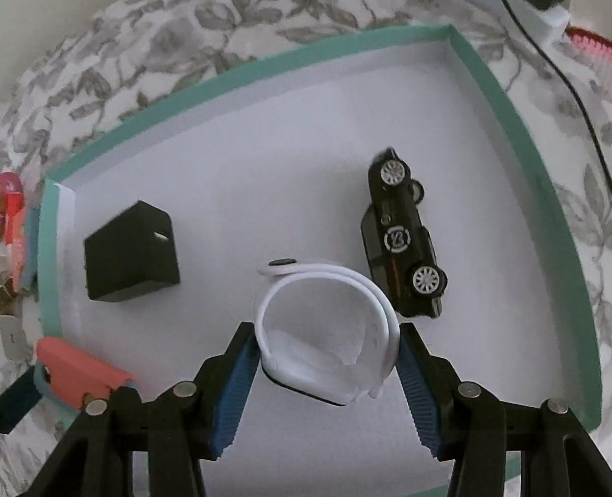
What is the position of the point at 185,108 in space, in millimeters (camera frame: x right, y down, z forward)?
(-73, -83, 165)

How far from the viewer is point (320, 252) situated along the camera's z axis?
0.150 meters

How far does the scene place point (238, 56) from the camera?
7.52 inches

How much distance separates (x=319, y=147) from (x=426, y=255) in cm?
8.4

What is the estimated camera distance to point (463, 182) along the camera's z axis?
14.4 cm

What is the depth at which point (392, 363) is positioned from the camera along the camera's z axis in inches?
4.28

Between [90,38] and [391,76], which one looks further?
[90,38]

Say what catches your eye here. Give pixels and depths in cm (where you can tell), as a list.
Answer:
- black toy car [402,234]: 11.4 cm
- white band [328,296]

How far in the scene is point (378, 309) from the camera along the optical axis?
0.355 feet

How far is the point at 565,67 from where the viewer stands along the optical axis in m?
0.147

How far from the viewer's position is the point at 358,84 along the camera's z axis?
16.5 cm

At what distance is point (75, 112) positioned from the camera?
8.60 inches

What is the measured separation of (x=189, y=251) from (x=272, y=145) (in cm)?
7.4

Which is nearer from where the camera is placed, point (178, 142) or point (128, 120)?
point (128, 120)

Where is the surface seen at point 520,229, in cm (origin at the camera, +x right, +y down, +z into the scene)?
(10.9, -1.0, 13.3)

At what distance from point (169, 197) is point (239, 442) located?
0.469 feet

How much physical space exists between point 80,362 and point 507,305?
0.716 feet

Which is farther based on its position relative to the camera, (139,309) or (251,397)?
(139,309)
